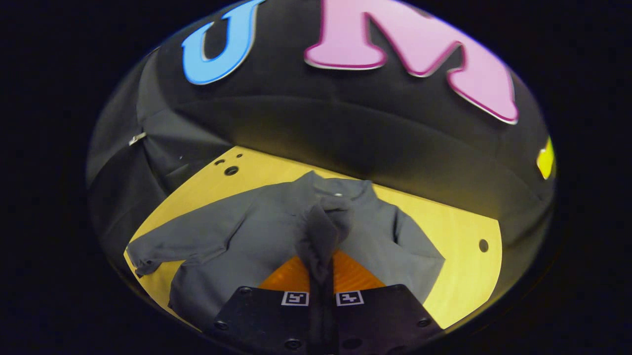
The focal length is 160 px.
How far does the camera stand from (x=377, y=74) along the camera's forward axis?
166mm

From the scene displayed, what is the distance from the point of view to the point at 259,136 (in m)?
0.420

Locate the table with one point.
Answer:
[460,281]

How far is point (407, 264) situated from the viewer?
22.6 centimetres

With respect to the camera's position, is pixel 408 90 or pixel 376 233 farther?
pixel 376 233

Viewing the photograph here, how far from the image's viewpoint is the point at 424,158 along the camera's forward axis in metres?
0.266

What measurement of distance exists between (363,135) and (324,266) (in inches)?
10.44

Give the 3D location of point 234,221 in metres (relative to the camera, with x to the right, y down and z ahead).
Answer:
(-0.181, 0.099, 0.304)

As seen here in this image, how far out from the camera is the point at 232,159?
0.512m

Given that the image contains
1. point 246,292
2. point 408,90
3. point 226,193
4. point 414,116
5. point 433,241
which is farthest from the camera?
point 226,193

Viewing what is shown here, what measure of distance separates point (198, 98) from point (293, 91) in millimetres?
339

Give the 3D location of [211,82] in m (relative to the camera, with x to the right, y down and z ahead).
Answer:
(-0.256, -0.274, 0.241)

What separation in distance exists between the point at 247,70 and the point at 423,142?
1.227 feet

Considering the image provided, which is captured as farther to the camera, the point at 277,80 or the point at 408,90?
the point at 277,80

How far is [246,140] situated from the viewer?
0.472 m

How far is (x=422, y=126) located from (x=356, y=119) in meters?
0.120

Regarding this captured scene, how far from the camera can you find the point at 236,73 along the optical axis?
0.739 ft

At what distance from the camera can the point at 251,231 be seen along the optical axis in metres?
0.294
